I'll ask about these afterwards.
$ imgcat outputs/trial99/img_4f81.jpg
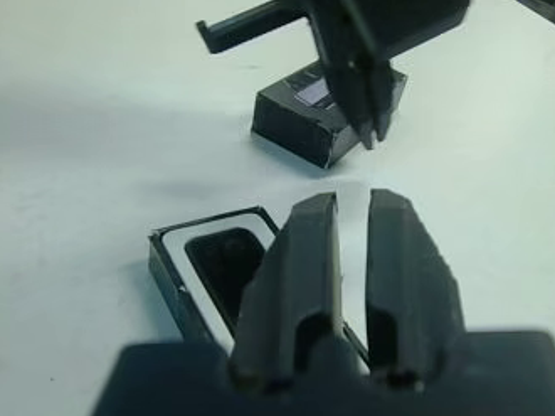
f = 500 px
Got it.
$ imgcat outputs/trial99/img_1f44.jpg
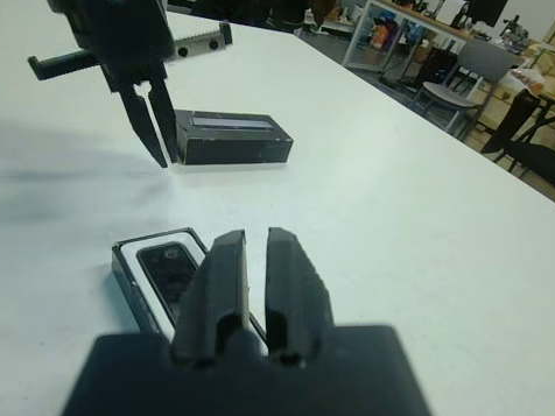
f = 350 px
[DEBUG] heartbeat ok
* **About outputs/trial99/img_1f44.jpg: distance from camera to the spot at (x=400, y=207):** 14.8 in
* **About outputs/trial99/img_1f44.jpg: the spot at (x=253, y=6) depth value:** 95.4 in
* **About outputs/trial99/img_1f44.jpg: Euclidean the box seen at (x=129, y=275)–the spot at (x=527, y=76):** 144.0 in
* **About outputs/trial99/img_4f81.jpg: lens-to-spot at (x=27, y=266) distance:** 8.1 in
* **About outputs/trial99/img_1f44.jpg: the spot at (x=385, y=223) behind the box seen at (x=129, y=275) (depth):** 6.6 in
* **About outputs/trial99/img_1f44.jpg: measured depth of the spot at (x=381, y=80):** 190.1 in
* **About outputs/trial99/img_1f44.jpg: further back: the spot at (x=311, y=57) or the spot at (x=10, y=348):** The spot at (x=311, y=57)
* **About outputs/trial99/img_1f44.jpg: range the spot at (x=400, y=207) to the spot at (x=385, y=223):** 1.9 in
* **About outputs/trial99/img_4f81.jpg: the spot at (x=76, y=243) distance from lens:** 8.7 in
